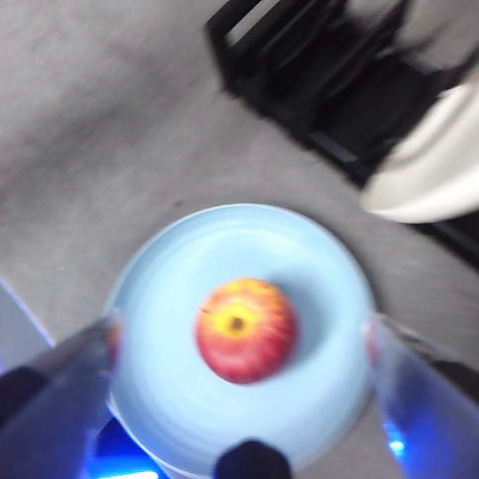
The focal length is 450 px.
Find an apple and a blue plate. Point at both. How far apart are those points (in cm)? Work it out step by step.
Apple: at (244, 326), depth ~ 28.2 cm
Blue plate: at (183, 413), depth ~ 33.1 cm
Difference across the image ~ 8.6 cm
Depth difference = 33.1 - 28.2 = 4.9 cm
Straight-line distance = sqrt(difference across the image**2 + depth difference**2) = sqrt(8.6**2 + 4.9**2) = 9.9 cm
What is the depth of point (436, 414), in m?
0.078
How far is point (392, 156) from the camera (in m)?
0.337
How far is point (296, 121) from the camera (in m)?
0.365
